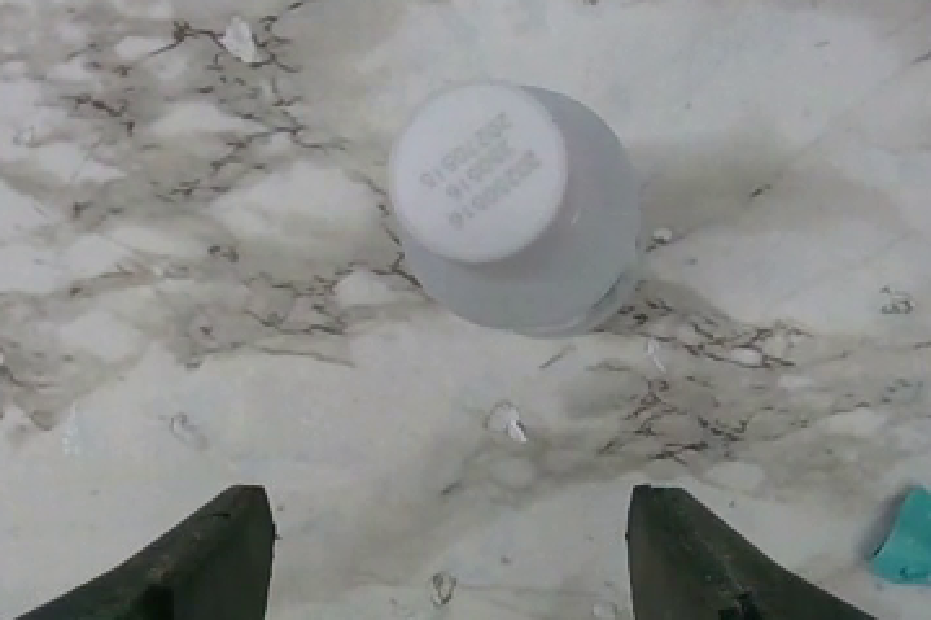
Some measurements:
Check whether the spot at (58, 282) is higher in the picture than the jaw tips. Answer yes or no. Yes
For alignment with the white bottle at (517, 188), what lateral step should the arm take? Right: 1.1cm
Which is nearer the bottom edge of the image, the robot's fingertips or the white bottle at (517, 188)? The robot's fingertips
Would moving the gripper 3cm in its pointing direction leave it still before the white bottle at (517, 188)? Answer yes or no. Yes
